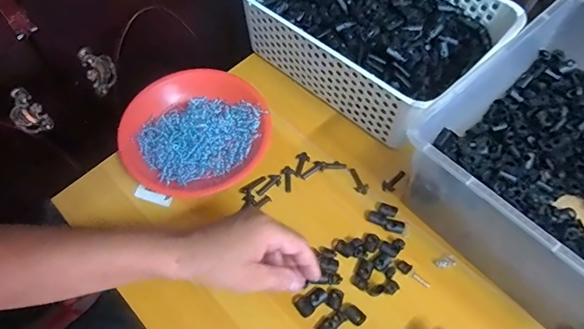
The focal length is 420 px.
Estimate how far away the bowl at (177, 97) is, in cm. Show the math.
Edge pixels: (117, 132), (271, 132)
Real size ≈ 20.0 cm
Apparent size = 271 − 117 = 154 px
Depth = focal length × real size / apparent size = 420 × 20.0 / 154 = 54.5 cm
